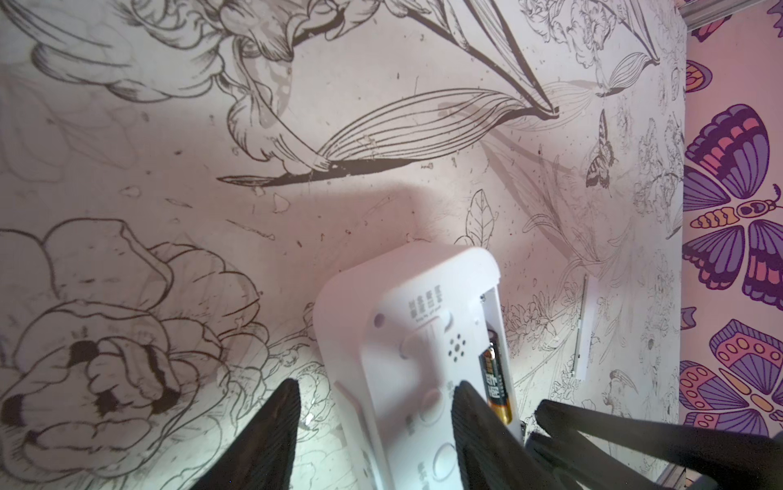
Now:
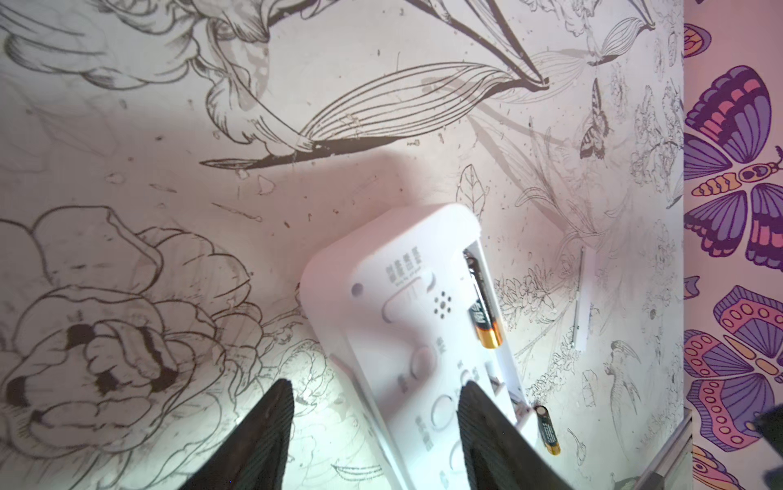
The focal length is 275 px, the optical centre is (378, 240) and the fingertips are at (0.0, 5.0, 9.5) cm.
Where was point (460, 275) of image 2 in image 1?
[475, 319]
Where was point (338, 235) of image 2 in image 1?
[355, 259]
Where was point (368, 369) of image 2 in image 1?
[377, 404]
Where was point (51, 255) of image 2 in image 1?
[61, 268]
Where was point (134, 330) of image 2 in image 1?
[139, 348]
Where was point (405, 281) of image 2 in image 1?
[425, 318]
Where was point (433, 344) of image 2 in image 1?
[443, 388]
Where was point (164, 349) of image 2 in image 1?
[168, 368]
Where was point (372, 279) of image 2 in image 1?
[394, 311]
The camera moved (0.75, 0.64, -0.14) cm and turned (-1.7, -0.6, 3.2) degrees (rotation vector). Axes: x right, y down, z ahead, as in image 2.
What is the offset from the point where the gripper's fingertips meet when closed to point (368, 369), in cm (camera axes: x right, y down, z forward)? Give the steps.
Same point in image 1: (377, 404)
Lens distortion: small
With the camera's turn undone = (377, 404) rotated by (1.7, 0.6, -3.2) degrees = (389, 393)
Disparity in y = 393 - 369 = 24 px
Pixels from centre = 393 - 240 = 153 px
Depth = (focal length × move down - pixels from centre × move ahead) / disparity = (275 × 0.64 - 153 × (-0.14)) / 24 = (176 - (-21.42)) / 24 = 197.42 / 24 = 8.2 cm
Right of the camera ≈ -0.3 cm
Down from the camera ≈ 3.6 cm
Offset = (right, down, depth) - fingertips = (-0.3, 3.6, 8.2) - (0.0, 5.0, 9.5) = (-0.3, -1.4, -1.3) cm
Is that point where the fingertips would close? no
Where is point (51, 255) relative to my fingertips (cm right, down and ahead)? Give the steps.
Same point in image 1: (61, 268)
Lens distortion: small
With the camera's turn undone = (61, 268) rotated by (1.7, 0.6, -3.2) degrees = (70, 277)
Disparity in y = 277 - 255 = 22 px
Pixels from centre = 277 - 240 = 37 px
Depth = (focal length × move down - pixels from centre × move ahead) / disparity = (275 × 0.64 - 37 × (-0.14)) / 22 = (176 - (-5.18)) / 22 = 181.18 / 22 = 8.2 cm
Right of the camera = (x - centre x) × depth / focal length = (51 - 378) × 8.2 / 275 = -9.8 cm
Down from the camera = (y - centre y) × depth / focal length = (255 - 240) × 8.2 / 275 = 0.4 cm
Offset = (right, down, depth) - fingertips = (-9.8, 0.4, 8.2) - (0.0, 5.0, 9.5) = (-9.8, -4.6, -1.3) cm
Is that point where the fingertips would close? no
